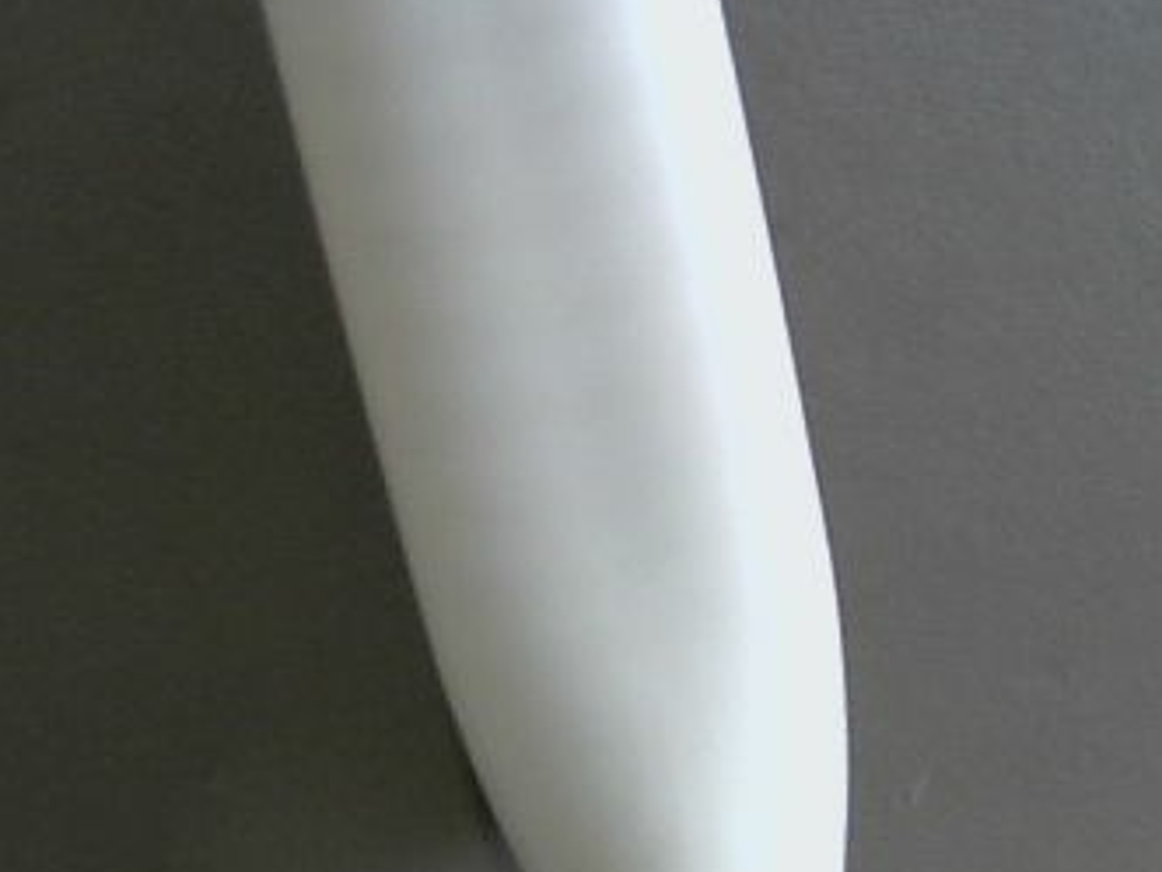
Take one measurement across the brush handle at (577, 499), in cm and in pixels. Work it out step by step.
Real span ≈ 3.9 cm
Edges: (402, 539), (805, 448)
Span in the image = √((805 − 402)² + (539 − 448)²) = 413 px
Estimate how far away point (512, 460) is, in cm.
14.6
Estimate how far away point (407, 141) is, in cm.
14.3
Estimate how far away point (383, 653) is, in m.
0.212
